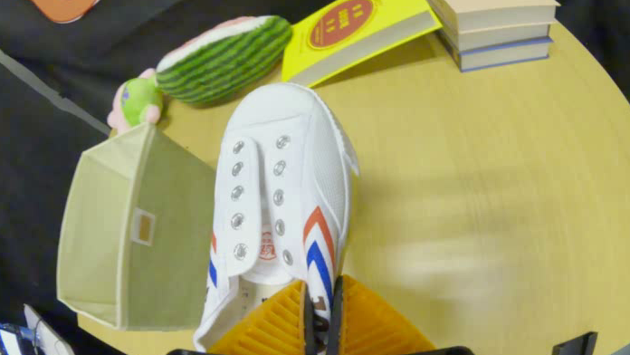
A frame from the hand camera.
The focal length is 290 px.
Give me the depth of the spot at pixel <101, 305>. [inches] About 12.6 in from the camera.
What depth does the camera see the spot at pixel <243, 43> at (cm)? Around 44.0 cm.
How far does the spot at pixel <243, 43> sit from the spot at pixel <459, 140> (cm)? roughly 38.9 cm
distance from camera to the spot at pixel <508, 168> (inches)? 11.9 in, roughly.
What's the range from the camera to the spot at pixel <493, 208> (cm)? Around 29.1 cm.
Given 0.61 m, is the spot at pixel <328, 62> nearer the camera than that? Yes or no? yes
